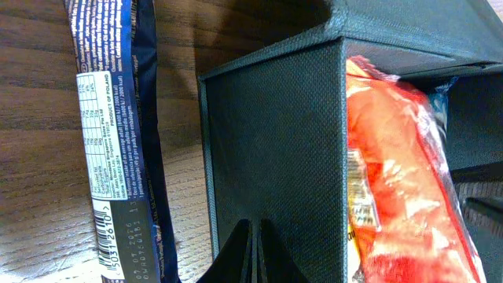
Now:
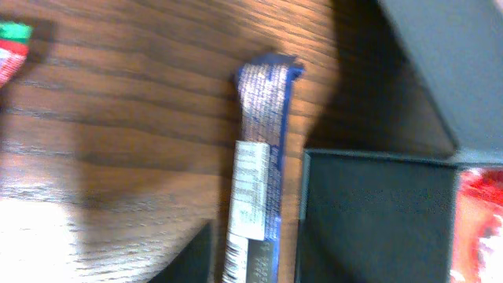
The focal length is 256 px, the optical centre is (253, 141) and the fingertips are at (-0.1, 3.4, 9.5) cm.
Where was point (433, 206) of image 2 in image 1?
[319, 104]
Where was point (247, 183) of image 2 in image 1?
[94, 130]
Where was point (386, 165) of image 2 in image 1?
[269, 66]
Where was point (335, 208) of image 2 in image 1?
[234, 140]
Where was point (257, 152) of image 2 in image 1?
[96, 85]
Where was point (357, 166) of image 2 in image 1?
[245, 78]
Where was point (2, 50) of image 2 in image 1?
out of view
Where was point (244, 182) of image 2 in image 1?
[91, 129]
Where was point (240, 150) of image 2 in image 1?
[79, 87]
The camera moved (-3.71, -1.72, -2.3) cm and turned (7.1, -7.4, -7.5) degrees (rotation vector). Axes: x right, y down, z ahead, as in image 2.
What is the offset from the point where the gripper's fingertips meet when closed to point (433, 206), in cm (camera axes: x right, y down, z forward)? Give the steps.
Same point in image 1: (319, 104)
Lens distortion: small
Without the rotation = (319, 104) rotated by (-7.1, 7.4, 7.5) degrees = (357, 146)
Shift in x = 357 - 433 = -76 px
Pixels from centre = 357 - 253 = 104 px
Depth = (focal length × move right - pixels from centre × move ahead) / shift = (256 × (-3.71) - 104 × (-2.3)) / (-76) = (-949.76 - (-239.2)) / (-76) = -710.56 / (-76) = 9.3 cm
Right of the camera = (x - centre x) × depth / focal length = (433 - 253) × 9.3 / 256 = 6.5 cm
Down from the camera = (y - centre y) × depth / focal length = (206 - 141) × 9.3 / 256 = 2.4 cm
From the fingertips = (right, down, depth) - fingertips = (6.5, 2.4, 9.3) - (-0.1, 3.4, 9.5) = (6.6, -1.0, -0.2) cm
Is that point where the fingertips would close? no
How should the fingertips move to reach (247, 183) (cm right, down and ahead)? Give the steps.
Same point in image 1: (94, 130)
Lens distortion: small
Without the rotation = (94, 130) rotated by (-7.1, 7.4, 7.5) degrees = (137, 144)
Shift in x = 137 - 247 = -110 px
Pixels from centre = 137 - 253 = -116 px
Depth = (focal length × move right - pixels from centre × move ahead) / shift = (256 × (-3.71) - (-116) × (-2.3)) / (-110) = (-949.76 - 266.8) / (-110) = -1216.56 / (-110) = 11.1 cm
Right of the camera = (x - centre x) × depth / focal length = (247 - 253) × 11.1 / 256 = -0.3 cm
Down from the camera = (y - centre y) × depth / focal length = (183 - 141) × 11.1 / 256 = 1.8 cm
From the fingertips = (right, down, depth) - fingertips = (-0.3, 1.8, 11.1) - (-0.1, 3.4, 9.5) = (-0.2, -1.6, 1.6) cm
Is that point where the fingertips would close? no
